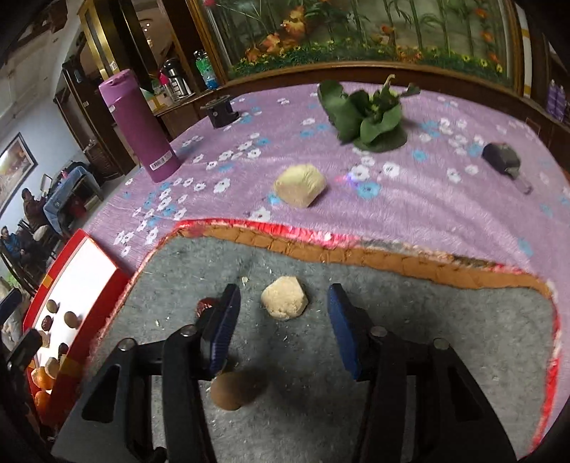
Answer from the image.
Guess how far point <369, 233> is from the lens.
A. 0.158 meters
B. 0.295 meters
A
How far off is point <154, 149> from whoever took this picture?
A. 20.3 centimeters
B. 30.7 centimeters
B
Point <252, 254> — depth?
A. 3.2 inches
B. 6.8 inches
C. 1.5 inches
B
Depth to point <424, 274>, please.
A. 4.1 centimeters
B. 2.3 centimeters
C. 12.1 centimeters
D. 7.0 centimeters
C
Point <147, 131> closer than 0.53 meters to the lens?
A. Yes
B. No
A
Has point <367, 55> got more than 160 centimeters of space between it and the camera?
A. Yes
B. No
B
